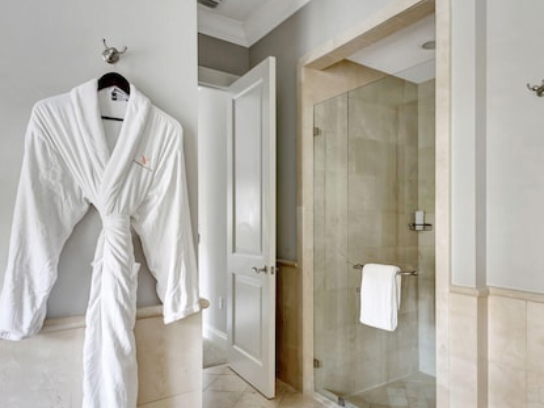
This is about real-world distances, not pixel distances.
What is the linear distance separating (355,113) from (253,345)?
1.76 meters

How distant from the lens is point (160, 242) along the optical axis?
4.61ft

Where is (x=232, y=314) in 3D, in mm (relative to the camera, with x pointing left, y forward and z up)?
(287, 3090, -854)

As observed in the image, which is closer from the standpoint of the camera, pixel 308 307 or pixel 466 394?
pixel 466 394

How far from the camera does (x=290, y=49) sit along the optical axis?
9.38 feet

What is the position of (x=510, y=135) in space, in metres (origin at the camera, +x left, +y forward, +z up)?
(-1.00, 1.52, 0.29)

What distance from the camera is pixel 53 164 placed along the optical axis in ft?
4.16

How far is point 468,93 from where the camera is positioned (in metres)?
1.61

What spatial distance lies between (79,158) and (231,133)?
1878 millimetres

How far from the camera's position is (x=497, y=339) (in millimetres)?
1537

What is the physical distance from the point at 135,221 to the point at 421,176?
1708 millimetres

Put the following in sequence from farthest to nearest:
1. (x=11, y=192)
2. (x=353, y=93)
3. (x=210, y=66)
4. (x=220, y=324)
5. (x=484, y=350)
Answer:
(x=220, y=324) → (x=210, y=66) → (x=353, y=93) → (x=484, y=350) → (x=11, y=192)

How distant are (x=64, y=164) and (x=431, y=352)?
212 centimetres

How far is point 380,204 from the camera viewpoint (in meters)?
2.49

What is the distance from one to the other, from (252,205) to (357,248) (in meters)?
0.81

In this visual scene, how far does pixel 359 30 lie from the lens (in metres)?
2.18

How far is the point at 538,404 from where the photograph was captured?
4.55 feet

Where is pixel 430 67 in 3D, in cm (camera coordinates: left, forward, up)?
(-99, 233, 84)

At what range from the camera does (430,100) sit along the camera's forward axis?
2.29 meters

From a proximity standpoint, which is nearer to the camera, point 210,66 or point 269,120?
point 269,120

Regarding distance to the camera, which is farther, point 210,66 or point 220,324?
point 220,324

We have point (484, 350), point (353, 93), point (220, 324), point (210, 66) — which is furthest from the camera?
point (220, 324)

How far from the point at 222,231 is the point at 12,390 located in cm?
261
